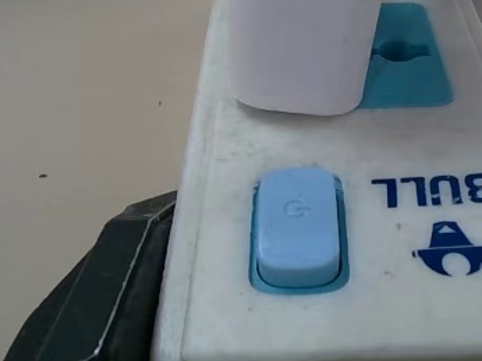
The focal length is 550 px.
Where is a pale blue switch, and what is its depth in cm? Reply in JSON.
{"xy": [297, 213], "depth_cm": 7.2}
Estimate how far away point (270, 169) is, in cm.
8.1
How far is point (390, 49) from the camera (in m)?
0.105
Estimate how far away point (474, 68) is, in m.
0.098
